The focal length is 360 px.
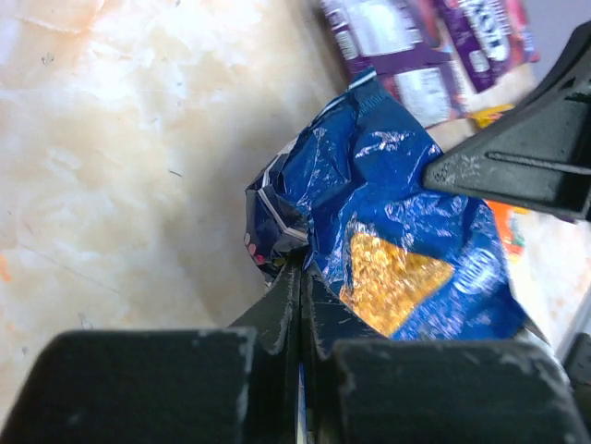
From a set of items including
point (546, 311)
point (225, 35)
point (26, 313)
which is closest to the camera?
point (26, 313)

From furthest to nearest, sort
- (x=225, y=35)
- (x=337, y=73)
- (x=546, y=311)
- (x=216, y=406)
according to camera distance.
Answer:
(x=546, y=311)
(x=337, y=73)
(x=225, y=35)
(x=216, y=406)

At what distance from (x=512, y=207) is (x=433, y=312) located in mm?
227

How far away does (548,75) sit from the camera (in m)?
0.200

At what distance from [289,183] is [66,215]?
0.112 meters

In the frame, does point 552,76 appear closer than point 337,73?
Yes

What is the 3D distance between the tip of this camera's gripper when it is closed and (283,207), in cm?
2.7

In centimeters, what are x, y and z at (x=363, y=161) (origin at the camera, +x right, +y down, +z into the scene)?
(3.3, -3.1, 18.6)

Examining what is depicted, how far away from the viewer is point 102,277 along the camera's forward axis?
181mm

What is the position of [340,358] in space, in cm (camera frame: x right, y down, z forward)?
(0.4, 1.3, 3.4)

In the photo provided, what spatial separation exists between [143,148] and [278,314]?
0.501 feet

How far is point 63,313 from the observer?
0.170m

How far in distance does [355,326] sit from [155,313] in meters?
0.145

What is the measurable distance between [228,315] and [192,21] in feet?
0.608

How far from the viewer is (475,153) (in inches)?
7.48

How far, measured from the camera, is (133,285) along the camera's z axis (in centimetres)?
18.8

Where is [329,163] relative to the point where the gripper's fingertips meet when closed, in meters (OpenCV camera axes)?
(0.013, -0.048, 0.029)

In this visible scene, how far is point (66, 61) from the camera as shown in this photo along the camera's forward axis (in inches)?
7.32

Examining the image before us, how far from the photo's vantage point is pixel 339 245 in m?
0.170

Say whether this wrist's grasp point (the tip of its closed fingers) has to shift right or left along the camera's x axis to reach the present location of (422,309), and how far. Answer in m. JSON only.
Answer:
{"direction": "right", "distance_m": 0.064}

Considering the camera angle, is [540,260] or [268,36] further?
[540,260]

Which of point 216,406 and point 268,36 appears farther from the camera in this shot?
point 268,36

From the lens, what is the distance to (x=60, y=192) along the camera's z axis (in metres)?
0.176

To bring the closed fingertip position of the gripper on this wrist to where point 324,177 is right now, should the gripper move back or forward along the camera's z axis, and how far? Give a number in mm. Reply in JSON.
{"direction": "forward", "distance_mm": 26}

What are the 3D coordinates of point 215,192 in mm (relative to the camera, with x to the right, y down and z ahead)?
(-52, -18, 220)

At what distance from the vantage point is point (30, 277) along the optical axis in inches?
6.51

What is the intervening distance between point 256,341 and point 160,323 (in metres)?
0.175
